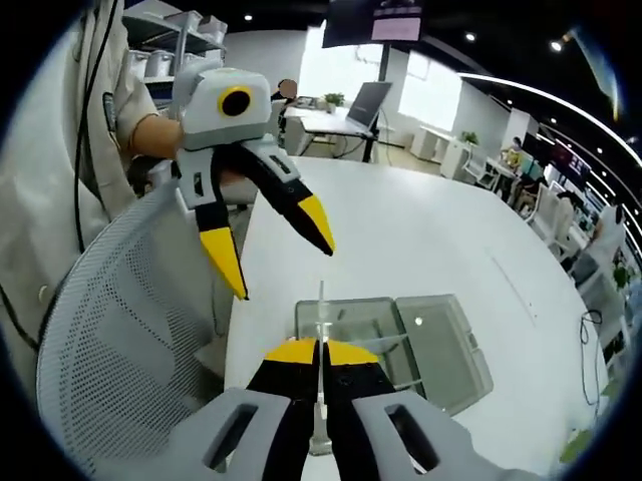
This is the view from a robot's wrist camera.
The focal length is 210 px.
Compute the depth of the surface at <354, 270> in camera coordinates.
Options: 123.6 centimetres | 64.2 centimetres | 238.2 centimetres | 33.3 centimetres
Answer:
33.3 centimetres
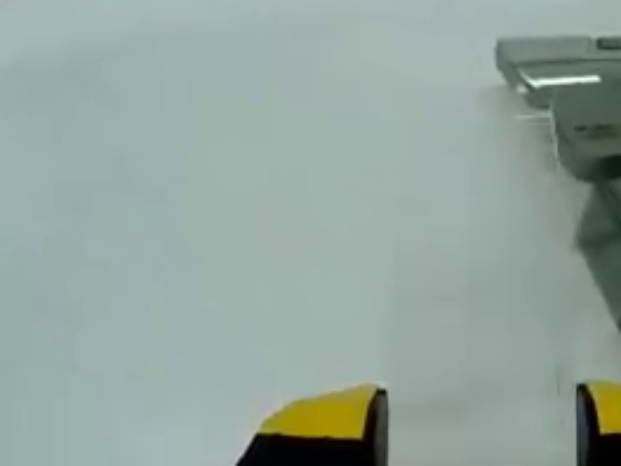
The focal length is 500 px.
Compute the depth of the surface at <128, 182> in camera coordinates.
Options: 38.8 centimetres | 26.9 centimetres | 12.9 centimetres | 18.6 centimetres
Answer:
26.9 centimetres
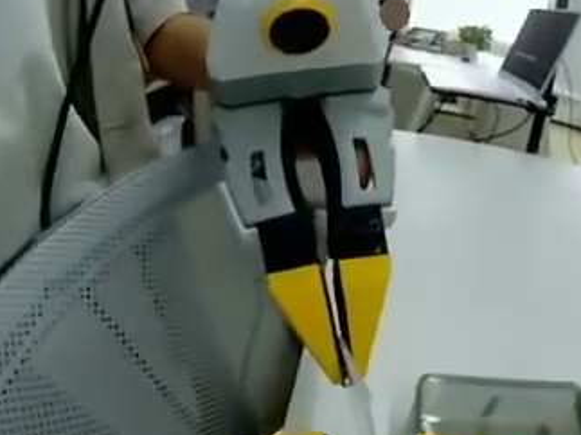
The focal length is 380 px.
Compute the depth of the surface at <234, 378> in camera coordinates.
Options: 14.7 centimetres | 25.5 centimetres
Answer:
25.5 centimetres
